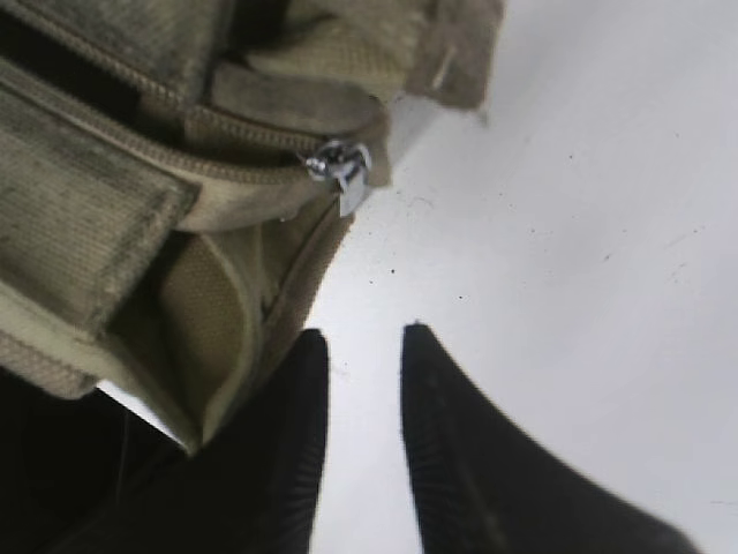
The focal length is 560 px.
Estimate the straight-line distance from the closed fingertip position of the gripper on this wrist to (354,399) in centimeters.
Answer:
19.6

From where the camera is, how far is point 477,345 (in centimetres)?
29.7

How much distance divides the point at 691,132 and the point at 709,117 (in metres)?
0.01

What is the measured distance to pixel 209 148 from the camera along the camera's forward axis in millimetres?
107

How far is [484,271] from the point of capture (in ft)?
0.95

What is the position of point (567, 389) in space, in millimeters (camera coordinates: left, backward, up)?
(-103, -299, -70)

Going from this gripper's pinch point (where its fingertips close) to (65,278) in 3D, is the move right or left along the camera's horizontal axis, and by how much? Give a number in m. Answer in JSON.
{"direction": "left", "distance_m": 0.055}

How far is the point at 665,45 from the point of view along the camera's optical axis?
0.26 metres

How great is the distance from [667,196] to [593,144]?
0.04m

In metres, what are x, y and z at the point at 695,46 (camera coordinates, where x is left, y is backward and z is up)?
(-0.147, -0.258, 0.095)

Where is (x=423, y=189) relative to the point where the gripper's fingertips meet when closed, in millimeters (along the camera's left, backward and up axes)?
(-27, -160, 58)

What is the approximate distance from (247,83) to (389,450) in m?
0.25

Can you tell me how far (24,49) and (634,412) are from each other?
304 mm

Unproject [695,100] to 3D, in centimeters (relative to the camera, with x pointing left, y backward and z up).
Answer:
(-14.9, -26.3, 7.1)

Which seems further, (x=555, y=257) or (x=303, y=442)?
(x=555, y=257)

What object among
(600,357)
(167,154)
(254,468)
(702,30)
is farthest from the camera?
(600,357)

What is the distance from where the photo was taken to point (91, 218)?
4.13 inches

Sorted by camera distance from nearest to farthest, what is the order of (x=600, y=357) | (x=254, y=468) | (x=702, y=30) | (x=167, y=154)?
(x=254, y=468) → (x=167, y=154) → (x=702, y=30) → (x=600, y=357)

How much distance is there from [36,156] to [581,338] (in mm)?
260

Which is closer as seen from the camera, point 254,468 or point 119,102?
point 254,468

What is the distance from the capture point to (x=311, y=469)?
95 millimetres

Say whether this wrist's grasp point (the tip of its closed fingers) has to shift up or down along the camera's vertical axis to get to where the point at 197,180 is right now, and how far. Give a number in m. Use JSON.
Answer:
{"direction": "up", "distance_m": 0.040}

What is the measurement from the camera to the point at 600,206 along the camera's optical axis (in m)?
0.28

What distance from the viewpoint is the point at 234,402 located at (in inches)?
4.66

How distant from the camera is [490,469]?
7.0 cm

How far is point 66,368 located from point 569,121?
0.23 meters

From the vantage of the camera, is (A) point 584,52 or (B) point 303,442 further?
(A) point 584,52
